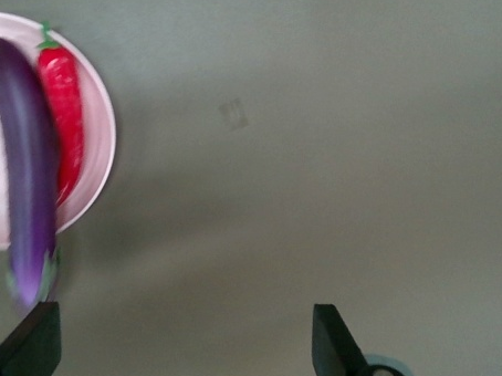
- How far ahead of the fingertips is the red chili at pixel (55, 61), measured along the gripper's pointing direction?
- Around 19.3 centimeters to go.
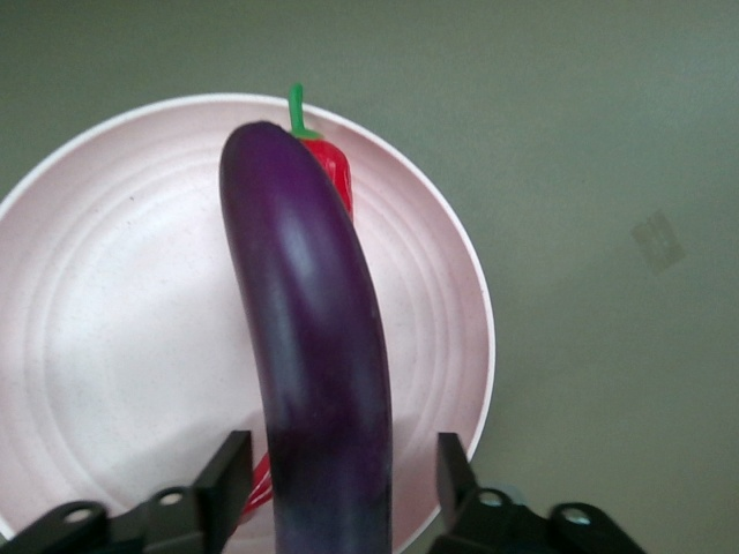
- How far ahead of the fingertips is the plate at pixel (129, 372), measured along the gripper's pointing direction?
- Around 2.0 centimeters to go.
